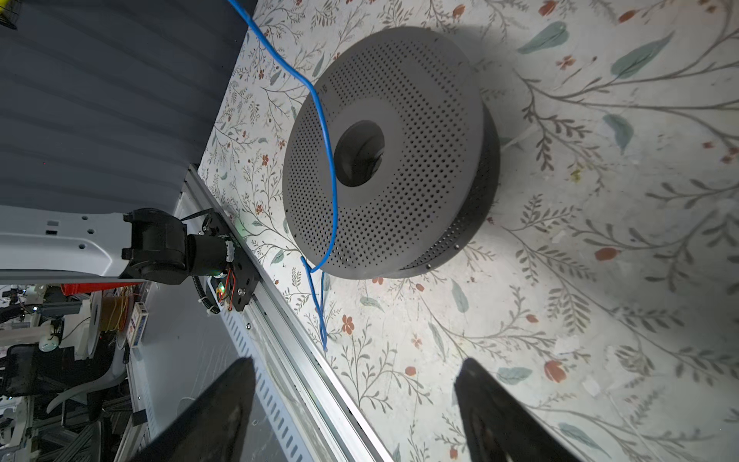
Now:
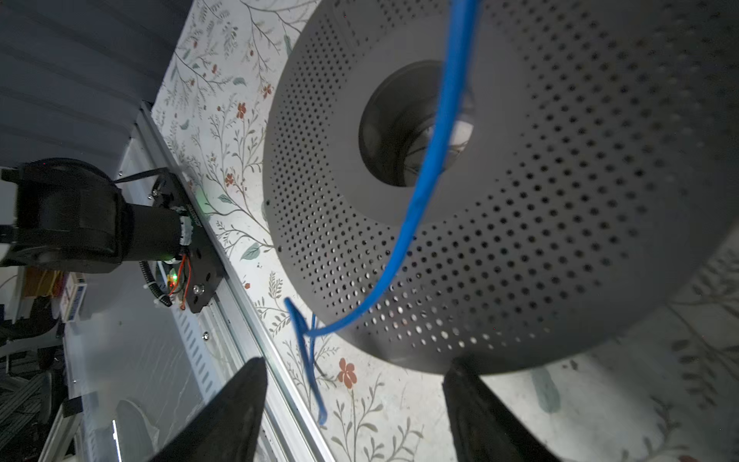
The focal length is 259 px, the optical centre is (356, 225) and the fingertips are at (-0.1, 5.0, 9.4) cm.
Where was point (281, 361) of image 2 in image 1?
[303, 329]
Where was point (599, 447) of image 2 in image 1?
[489, 324]
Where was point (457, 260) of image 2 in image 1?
[386, 213]
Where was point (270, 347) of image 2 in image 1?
[295, 322]
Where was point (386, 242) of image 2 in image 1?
[355, 218]
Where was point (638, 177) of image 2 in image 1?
[453, 162]
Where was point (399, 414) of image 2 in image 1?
[382, 341]
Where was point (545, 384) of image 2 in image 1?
[459, 295]
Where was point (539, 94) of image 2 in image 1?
[407, 132]
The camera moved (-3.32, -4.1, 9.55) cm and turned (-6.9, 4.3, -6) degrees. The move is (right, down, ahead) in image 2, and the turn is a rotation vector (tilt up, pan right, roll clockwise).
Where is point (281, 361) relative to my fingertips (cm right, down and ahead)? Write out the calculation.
Same point in image 1: (303, 329)
Lens distortion: small
Without the rotation = (303, 329) rotated by (6.9, -4.3, 6) degrees = (276, 289)
Parallax in y = 289 − 361 = -72 px
Pixels from centre = 289 − 225 = 64 px
Depth = (focal length × move down − pixels from centre × move ahead) / parallax = (259 × (-4.1) − 64 × 9.55) / (-72) = (-1061.9 − 611.2) / (-72) = -1673.1 / (-72) = 23.2 cm
Right of the camera ≈ -6.7 cm
Down from the camera ≈ 11.4 cm
From the fingertips = (right, down, depth) − fingertips = (-6.7, 11.4, 23.2) − (-0.1, 5.0, 9.4) = (-6.6, 6.4, 13.8) cm
Between the fingers? no
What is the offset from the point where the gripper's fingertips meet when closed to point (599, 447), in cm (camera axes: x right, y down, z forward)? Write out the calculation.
Same point in image 1: (489, 324)
Lens distortion: small
Without the rotation = (489, 324) rotated by (6.9, -4.3, 6) degrees = (452, 298)
Parallax in y = 298 − 447 = -149 px
Pixels from centre = 298 − 225 = 73 px
Depth = (focal length × move down − pixels from centre × move ahead) / parallax = (259 × (-4.1) − 73 × 9.55) / (-149) = (-1061.9 − 697.15) / (-149) = -1759.05 / (-149) = 11.8 cm
Right of the camera ≈ 11.1 cm
Down from the camera ≈ 9.5 cm
From the fingertips = (right, down, depth) − fingertips = (11.1, 9.5, 11.8) − (-0.1, 5.0, 9.4) = (11.2, 4.5, 2.4) cm
Between the fingers? no
